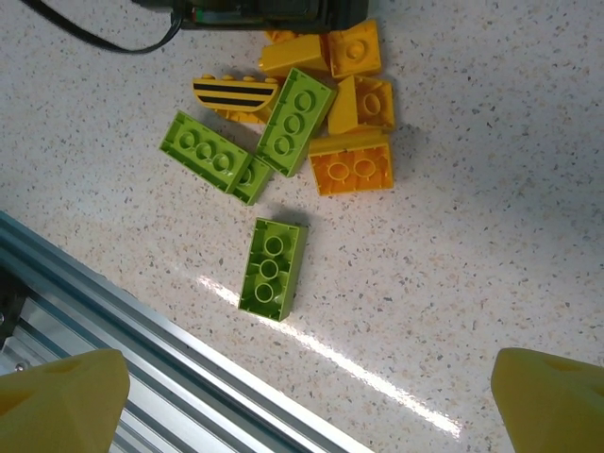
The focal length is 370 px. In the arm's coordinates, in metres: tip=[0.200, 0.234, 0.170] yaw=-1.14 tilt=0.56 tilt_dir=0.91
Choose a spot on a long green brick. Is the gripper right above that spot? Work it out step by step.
Long green brick: at (201, 151)
Where the gripper would land: (374, 289)
Offset right in the image ≈ -0.115 m
Offset up in the image ≈ 0.096 m
Image right, in the arm's axes = (cos(yaw), sin(yaw)) = (cos(-1.14), sin(-1.14)) = (0.418, -0.909)
Image up, in the arm's axes = (-sin(yaw), cos(yaw)) = (0.909, 0.418)
Move = offset right × image right + offset up × image up = -0.115 × (0.418, -0.909) + 0.096 × (0.909, 0.418) = (0.039, 0.145) m
New position = tip + move = (0.200, 0.234) + (0.039, 0.145) = (0.239, 0.379) m
Distance to move = √(0.039² + 0.145²) = 0.150 m
Lined up (within 0.02 m)? 0.150 ≥ 0.02, so no
